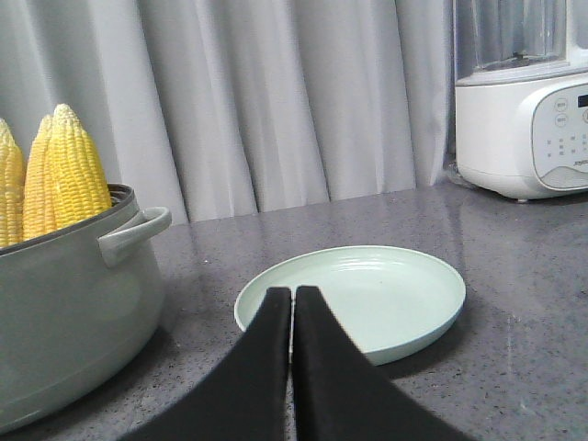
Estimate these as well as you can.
- What direction, left or right, puts the gripper in line with the pale plate?
- Right.
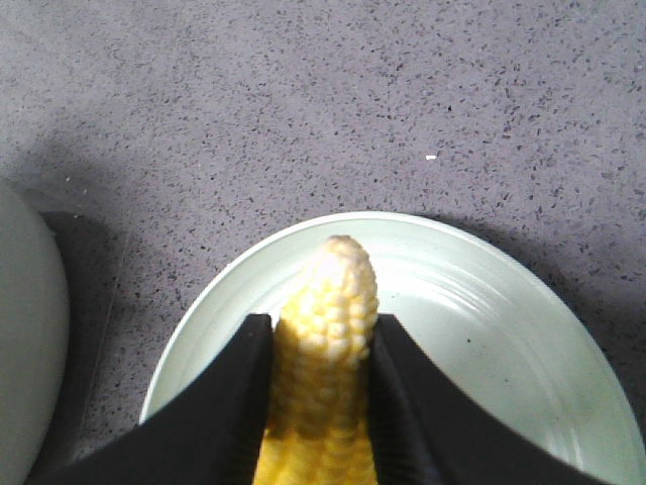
- What direction, left or right, puts the gripper in line with the pale plate located at (492, 325)?
- Right.
